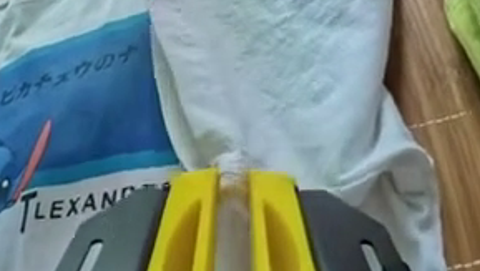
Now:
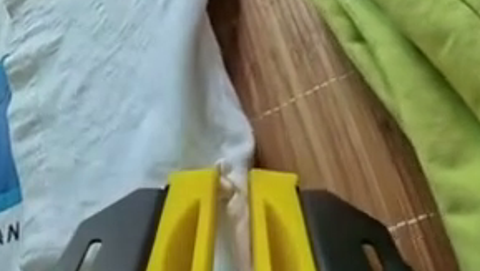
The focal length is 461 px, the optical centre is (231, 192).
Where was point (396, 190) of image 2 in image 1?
out of view
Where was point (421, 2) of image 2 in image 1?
out of view
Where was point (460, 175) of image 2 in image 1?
out of view
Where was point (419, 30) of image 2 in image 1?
out of view
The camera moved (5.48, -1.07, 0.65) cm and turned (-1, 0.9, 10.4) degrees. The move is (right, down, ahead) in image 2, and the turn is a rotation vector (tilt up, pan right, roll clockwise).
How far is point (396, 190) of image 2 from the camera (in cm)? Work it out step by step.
Same point in image 1: out of view, so can't triangulate
Depth by eye ≈ 16.8 cm
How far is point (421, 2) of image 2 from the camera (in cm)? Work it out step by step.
Same point in image 1: out of view, so can't triangulate
Depth by eye ≈ 13.6 cm
